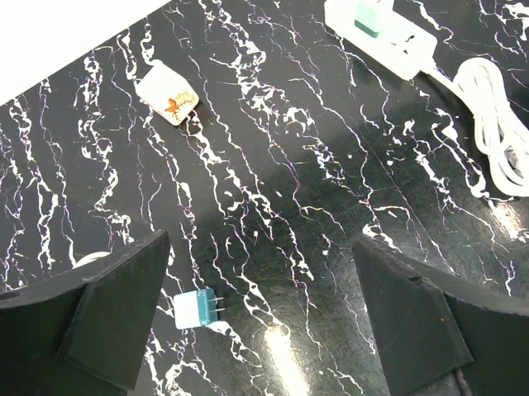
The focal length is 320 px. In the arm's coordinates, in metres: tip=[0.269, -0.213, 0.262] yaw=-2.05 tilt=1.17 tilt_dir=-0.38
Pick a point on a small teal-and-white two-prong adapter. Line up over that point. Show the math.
Small teal-and-white two-prong adapter: pixel (197, 309)
Spot straight below the gripper: (309, 277)
Offset right in the image ≈ -0.130 m
Offset up in the image ≈ -0.040 m
Image right, in the arm's axes = (cos(yaw), sin(yaw)) = (cos(-2.05), sin(-2.05)) = (-0.461, -0.887)
Image up, in the arm's axes = (-sin(yaw), cos(yaw)) = (0.887, -0.461)
Move = offset right · image right + offset up · image up = -0.130 · (-0.461, -0.887) + (-0.040) · (0.887, -0.461) = (0.024, 0.134) m
New position = tip + move = (0.269, -0.213) + (0.024, 0.134) = (0.293, -0.079) m
Length of the move = √(0.024² + 0.134²) = 0.136 m
Lined up before the move (within 0.02 m)? 0.136 ≥ 0.02, so no
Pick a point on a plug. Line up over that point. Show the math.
Plug: pixel (369, 15)
Spot straight below the gripper: (309, 277)
Offset right in the image ≈ 0.086 m
Offset up in the image ≈ 0.303 m
Image right, in the arm's axes = (cos(yaw), sin(yaw)) = (cos(-2.05), sin(-2.05)) = (-0.461, -0.887)
Image up, in the arm's axes = (-sin(yaw), cos(yaw)) = (0.887, -0.461)
Move = offset right · image right + offset up · image up = 0.086 · (-0.461, -0.887) + 0.303 · (0.887, -0.461) = (0.229, -0.216) m
New position = tip + move = (0.269, -0.213) + (0.229, -0.216) = (0.498, -0.429) m
Length of the move = √(0.229² + (-0.216)²) = 0.315 m
Lined up before the move (within 0.02 m)? 0.315 ≥ 0.02, so no
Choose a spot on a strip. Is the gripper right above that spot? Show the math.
Strip: pixel (405, 49)
Spot straight below the gripper: (309, 277)
Offset right in the image ≈ 0.129 m
Offset up in the image ≈ 0.273 m
Image right, in the arm's axes = (cos(yaw), sin(yaw)) = (cos(-2.05), sin(-2.05)) = (-0.461, -0.887)
Image up, in the arm's axes = (-sin(yaw), cos(yaw)) = (0.887, -0.461)
Move = offset right · image right + offset up · image up = 0.129 · (-0.461, -0.887) + 0.273 · (0.887, -0.461) = (0.183, -0.240) m
New position = tip + move = (0.269, -0.213) + (0.183, -0.240) = (0.452, -0.453) m
Length of the move = √(0.183² + (-0.240)²) = 0.302 m
Lined up (within 0.02 m)? 0.302 ≥ 0.02, so no
